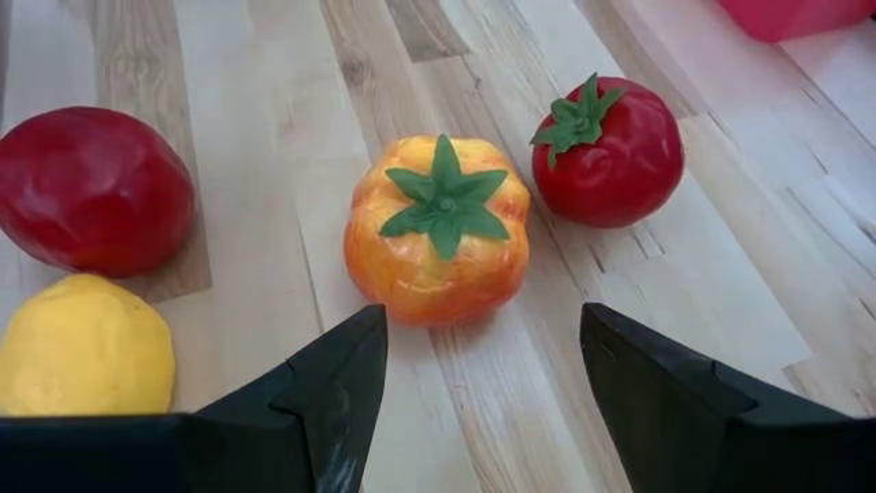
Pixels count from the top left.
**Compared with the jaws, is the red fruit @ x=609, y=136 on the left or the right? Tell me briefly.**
Looks like right.

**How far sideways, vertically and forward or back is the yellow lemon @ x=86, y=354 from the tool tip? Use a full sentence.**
13.3 cm to the left, 2.9 cm down and 3.2 cm forward to get there.

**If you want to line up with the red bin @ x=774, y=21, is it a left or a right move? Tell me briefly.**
That's right.

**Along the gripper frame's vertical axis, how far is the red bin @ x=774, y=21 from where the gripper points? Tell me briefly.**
Jog 9.9 cm up.

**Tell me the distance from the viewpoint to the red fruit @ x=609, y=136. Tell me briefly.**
About 18.6 cm from the camera.

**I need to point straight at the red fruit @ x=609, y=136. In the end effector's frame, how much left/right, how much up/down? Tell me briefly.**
Move 5.8 cm to the right and 3.6 cm up.

